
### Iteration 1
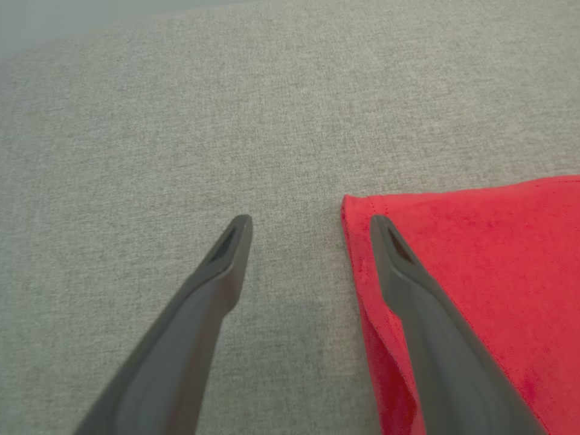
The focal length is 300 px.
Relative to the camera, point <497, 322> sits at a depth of 11.7 cm.
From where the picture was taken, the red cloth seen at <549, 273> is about 12.2 cm away.
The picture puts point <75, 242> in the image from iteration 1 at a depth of 15.4 cm.
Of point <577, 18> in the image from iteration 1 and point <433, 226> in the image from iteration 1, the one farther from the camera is point <577, 18> in the image from iteration 1.

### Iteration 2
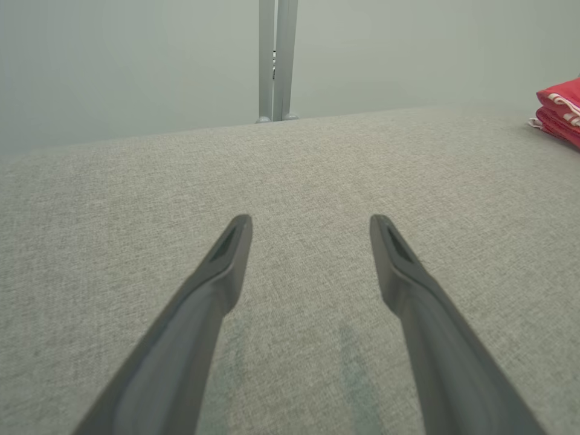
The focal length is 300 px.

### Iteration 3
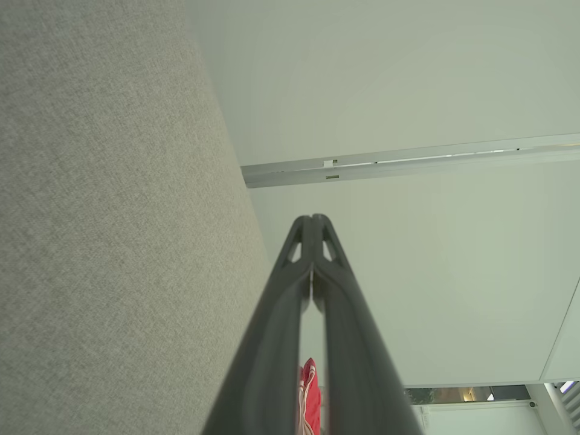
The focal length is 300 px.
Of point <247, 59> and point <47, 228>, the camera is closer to point <47, 228>.
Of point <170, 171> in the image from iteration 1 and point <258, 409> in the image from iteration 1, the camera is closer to point <258, 409> in the image from iteration 1.
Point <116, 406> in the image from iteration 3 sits 17.8 cm from the camera.
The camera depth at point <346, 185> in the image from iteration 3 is 78.8 cm.
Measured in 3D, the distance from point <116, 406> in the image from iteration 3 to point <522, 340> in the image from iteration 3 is 131.1 cm.
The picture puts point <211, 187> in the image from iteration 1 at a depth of 15.5 cm.
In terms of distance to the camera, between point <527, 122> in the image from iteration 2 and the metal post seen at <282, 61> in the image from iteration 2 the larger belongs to the metal post seen at <282, 61> in the image from iteration 2.
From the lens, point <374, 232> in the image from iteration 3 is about 86.2 cm away.
